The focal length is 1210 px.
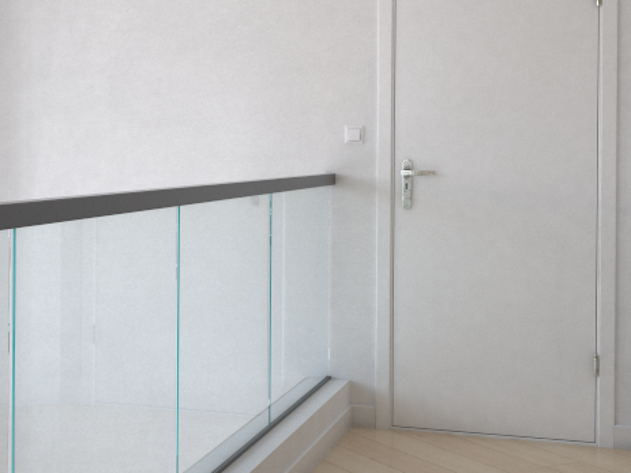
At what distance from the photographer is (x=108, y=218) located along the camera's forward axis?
2873mm

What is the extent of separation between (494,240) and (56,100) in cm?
211

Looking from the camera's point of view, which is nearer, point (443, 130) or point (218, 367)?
point (218, 367)

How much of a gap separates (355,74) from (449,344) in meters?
1.22

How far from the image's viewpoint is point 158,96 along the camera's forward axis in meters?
5.48

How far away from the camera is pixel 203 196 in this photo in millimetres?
3518

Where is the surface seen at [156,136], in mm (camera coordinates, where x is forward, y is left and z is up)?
(5495, 730, 455)

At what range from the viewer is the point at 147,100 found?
5.49 metres

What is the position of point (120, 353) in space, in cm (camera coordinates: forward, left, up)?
(298, 48, -29)

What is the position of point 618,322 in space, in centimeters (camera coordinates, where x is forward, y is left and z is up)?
(511, -122, -34)

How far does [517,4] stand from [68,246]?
2982 mm

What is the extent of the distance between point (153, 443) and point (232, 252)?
847 mm

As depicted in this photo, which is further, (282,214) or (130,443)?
(282,214)

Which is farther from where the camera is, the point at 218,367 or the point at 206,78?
the point at 206,78

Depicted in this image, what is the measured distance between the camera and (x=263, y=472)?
399 centimetres

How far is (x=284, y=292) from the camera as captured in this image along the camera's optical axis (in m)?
4.57

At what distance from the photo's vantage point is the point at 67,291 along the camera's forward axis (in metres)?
2.66

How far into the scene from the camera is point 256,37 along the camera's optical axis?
17.6 ft

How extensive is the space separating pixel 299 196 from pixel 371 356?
3.07ft

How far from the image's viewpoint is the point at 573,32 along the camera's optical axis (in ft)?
16.6

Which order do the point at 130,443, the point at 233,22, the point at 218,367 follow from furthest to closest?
1. the point at 233,22
2. the point at 218,367
3. the point at 130,443

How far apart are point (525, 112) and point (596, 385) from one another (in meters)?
1.15

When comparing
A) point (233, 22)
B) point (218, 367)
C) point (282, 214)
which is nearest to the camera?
point (218, 367)
